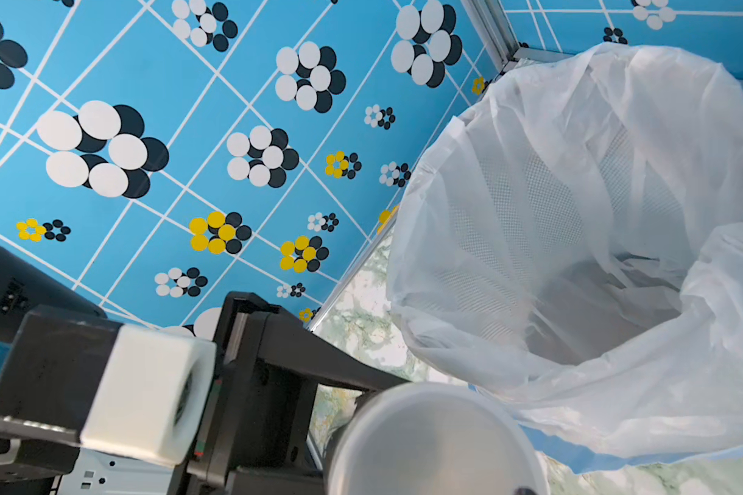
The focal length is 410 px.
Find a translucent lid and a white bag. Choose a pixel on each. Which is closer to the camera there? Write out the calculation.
Translucent lid: at (433, 457), depth: about 10.1 cm
White bag: at (591, 282), depth: about 46.4 cm
Comparison: 10.1 < 46.4
Answer: translucent lid
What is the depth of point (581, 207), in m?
0.404
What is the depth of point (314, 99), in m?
0.659
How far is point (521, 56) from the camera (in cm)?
72.1
